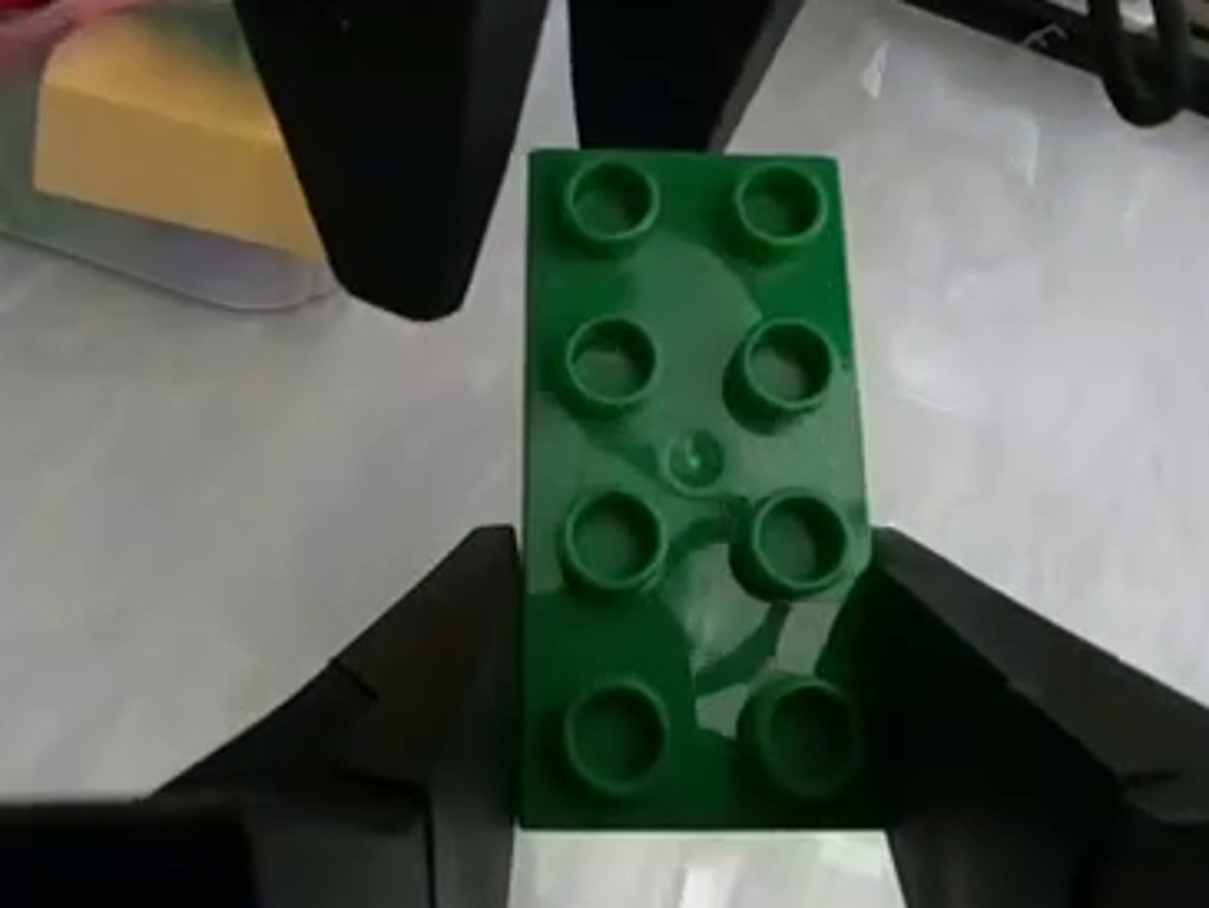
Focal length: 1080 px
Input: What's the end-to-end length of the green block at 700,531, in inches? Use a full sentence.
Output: At its longest, the green block at 700,531 measures roughly 2.4 inches.
